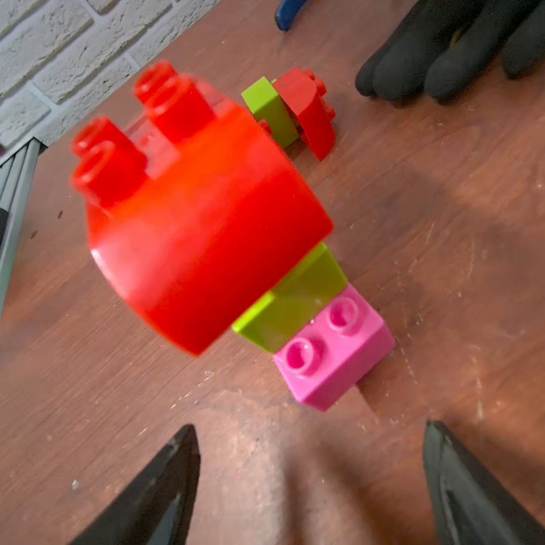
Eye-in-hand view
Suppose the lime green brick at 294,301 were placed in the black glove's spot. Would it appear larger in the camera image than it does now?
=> no
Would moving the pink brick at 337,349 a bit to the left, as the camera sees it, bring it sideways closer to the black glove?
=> no
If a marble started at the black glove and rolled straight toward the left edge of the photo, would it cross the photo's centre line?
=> yes
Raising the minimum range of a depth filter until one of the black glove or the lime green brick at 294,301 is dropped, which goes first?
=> the lime green brick
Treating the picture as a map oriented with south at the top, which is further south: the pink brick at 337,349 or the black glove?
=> the black glove
